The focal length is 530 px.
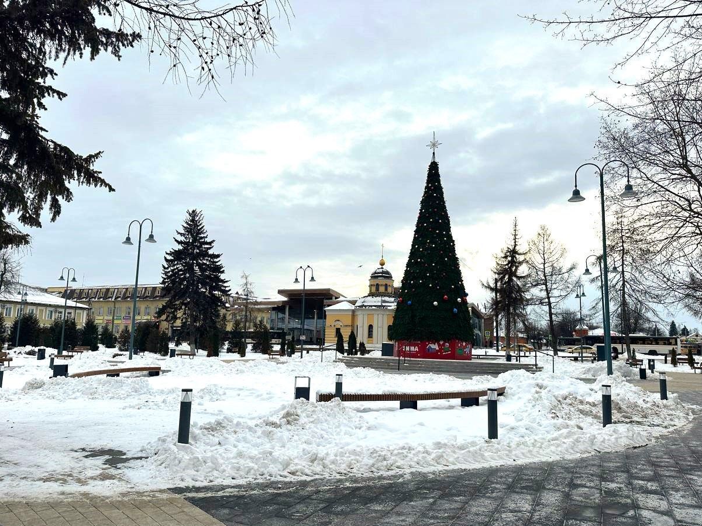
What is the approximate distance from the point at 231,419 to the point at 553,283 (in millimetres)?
44229

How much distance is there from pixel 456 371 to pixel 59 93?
24.2 m

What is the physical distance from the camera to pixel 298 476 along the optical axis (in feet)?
22.2

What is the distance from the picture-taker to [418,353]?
33967 mm

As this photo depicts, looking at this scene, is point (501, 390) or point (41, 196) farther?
point (501, 390)

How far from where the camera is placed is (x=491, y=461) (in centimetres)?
780

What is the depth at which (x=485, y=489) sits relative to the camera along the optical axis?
6273mm

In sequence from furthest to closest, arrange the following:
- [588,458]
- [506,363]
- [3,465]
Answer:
[506,363]
[588,458]
[3,465]

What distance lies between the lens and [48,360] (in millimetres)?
31359

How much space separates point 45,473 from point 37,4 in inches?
226

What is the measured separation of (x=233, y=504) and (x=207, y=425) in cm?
293

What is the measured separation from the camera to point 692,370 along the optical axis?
37.2 m

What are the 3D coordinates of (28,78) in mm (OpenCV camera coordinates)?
(-4708, -2707, 7799)

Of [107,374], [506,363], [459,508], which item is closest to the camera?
[459,508]

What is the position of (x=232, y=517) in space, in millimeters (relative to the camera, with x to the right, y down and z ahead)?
(-1148, 2471, 5158)

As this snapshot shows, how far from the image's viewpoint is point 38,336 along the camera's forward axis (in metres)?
53.1

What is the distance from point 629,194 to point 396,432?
33.1 feet

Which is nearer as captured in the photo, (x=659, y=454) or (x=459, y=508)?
(x=459, y=508)

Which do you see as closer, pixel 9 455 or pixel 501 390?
pixel 9 455

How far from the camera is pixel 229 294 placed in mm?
51343

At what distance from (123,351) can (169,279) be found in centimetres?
770

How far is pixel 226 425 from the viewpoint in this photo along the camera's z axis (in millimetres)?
8430

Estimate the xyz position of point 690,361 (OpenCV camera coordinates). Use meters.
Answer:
(24.41, 7.10, 38.03)
